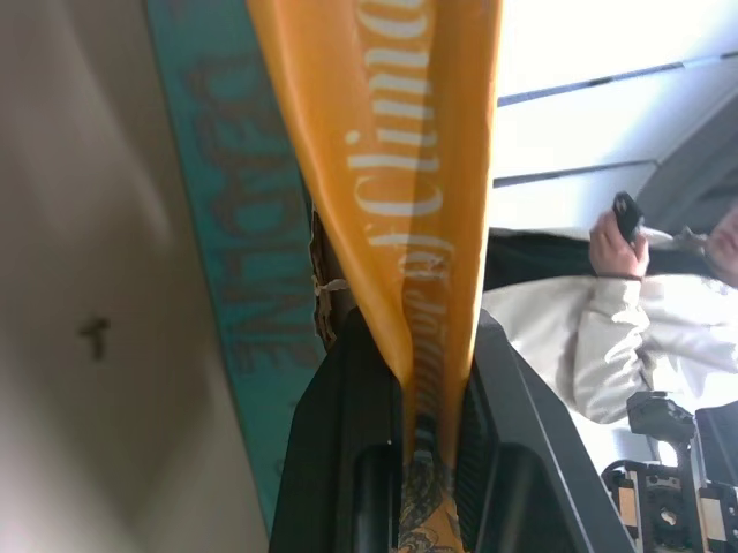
Q: Is the point at (459, 125) nearer the camera than the point at (235, 332), or is it the reverse?
A: the point at (459, 125)
Q: Is the point at (416, 148) nearer the camera than the point at (629, 286), or is it the reverse?
A: the point at (416, 148)
Q: depth from camera for the point at (464, 429)
Report lengths in centimeters.
A: about 6.8 centimetres
Q: depth from camera for the point at (398, 372)
Report lengths in centimeters.
A: about 6.6 centimetres
Q: How far is the point at (311, 444) from where the picture was taken? Report lengths in centimeters.
A: about 6.1 centimetres
